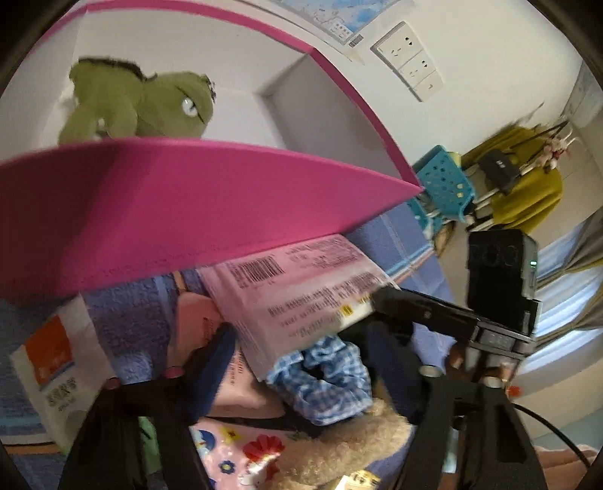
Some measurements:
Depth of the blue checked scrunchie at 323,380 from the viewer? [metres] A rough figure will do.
0.13 m.
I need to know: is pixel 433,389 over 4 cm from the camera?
Yep.
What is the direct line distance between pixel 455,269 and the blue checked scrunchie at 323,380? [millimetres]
1451 mm.
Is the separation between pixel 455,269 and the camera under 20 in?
Nope.
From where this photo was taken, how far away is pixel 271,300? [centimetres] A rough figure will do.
14 cm.
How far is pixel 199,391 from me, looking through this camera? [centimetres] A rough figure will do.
7 cm.
